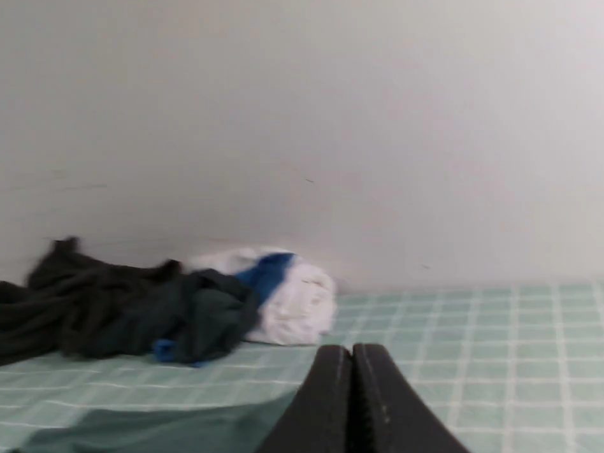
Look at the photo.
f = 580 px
depth order the point at <192, 26> vs the point at <100, 164> - farther ... the point at <100, 164>
depth order the point at <84, 123> vs the point at <480, 269> - farther ... the point at <84, 123>
depth order the point at <153, 53> vs the point at <445, 101> - farther ... the point at <153, 53>
distance from camera to the point at <253, 286> ... 82.2cm
the point at <153, 53> ↔ the point at <100, 164> distance ... 21.0cm
the point at <84, 123> / the point at <253, 286> distance ... 37.9cm
